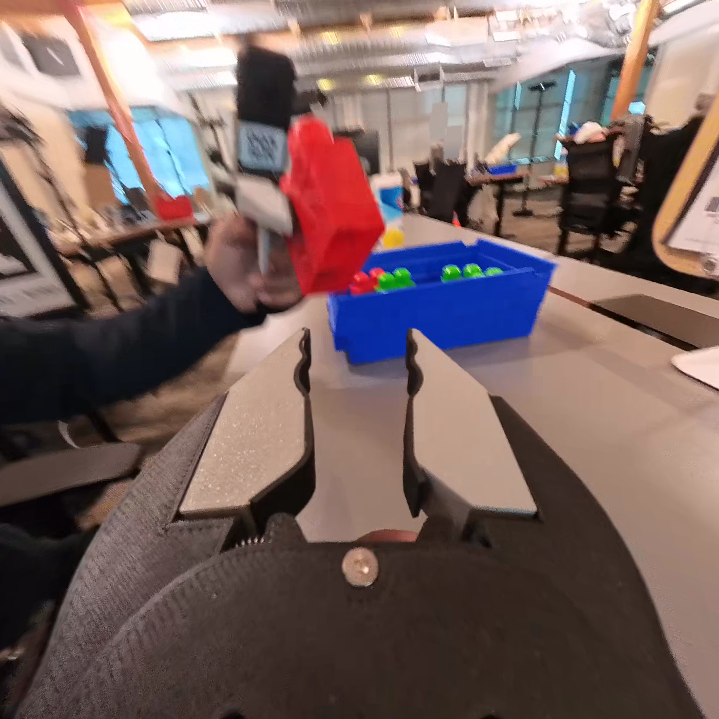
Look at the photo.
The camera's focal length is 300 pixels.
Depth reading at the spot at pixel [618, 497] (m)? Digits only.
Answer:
0.223
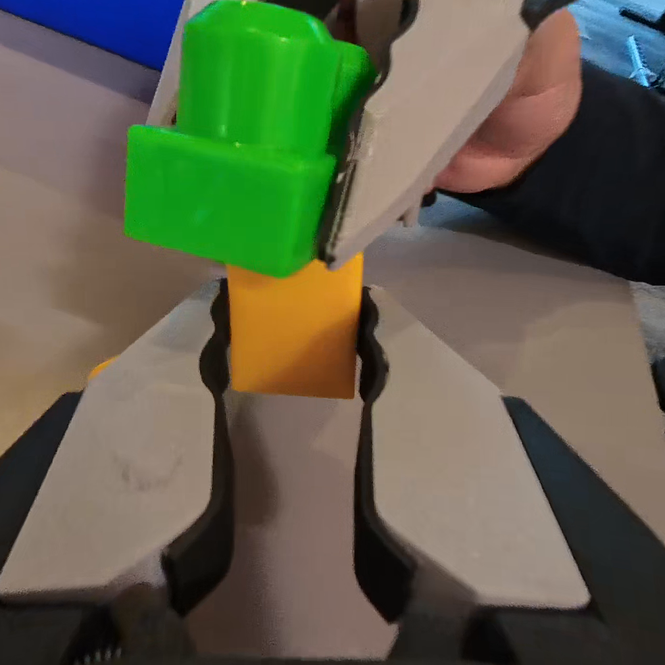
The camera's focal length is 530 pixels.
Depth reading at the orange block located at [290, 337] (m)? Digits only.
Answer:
0.125
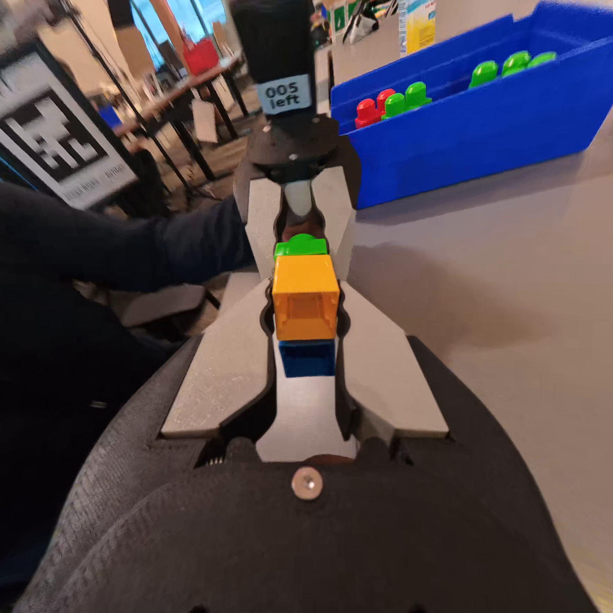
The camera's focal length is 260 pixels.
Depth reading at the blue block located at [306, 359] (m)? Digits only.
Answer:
0.140
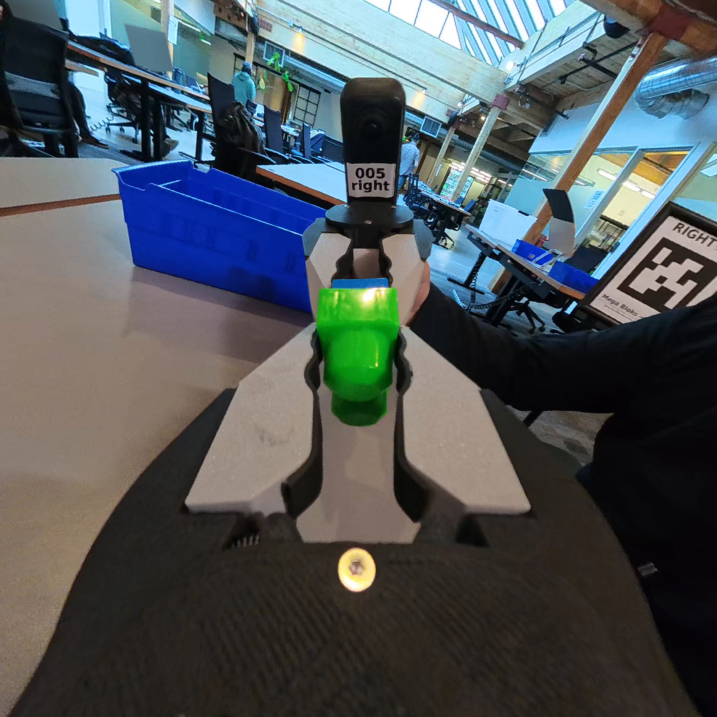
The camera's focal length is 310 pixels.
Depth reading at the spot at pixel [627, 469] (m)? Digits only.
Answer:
0.350
